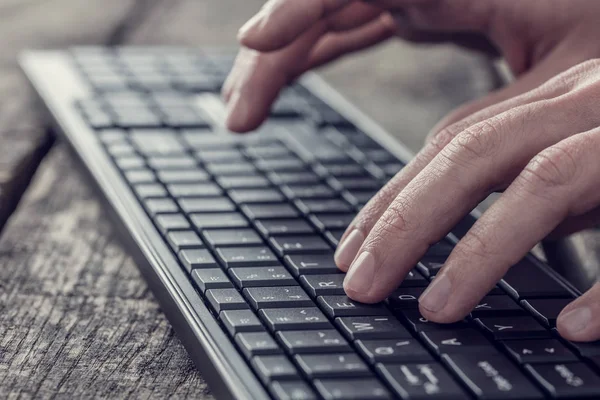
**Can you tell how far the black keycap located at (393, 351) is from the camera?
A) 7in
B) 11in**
B) 11in

